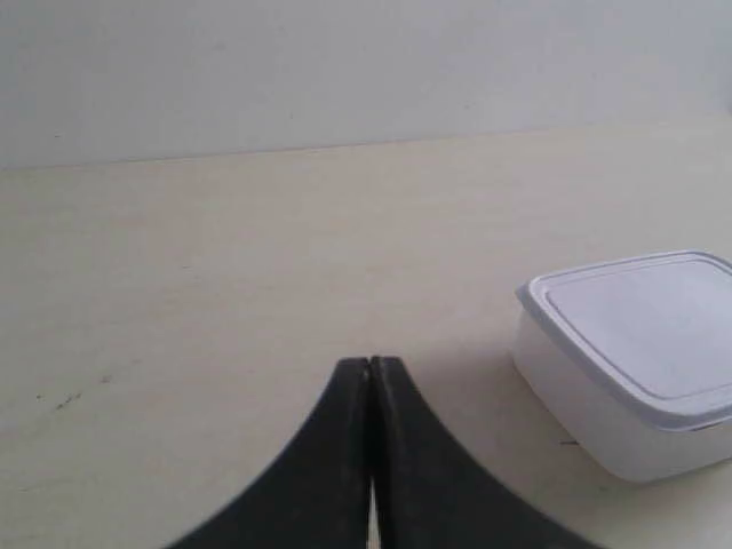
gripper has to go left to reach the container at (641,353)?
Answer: no
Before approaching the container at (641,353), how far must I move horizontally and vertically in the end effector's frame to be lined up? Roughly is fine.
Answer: 16 centimeters right and 10 centimeters down
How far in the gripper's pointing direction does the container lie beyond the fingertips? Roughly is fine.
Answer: 19 centimeters
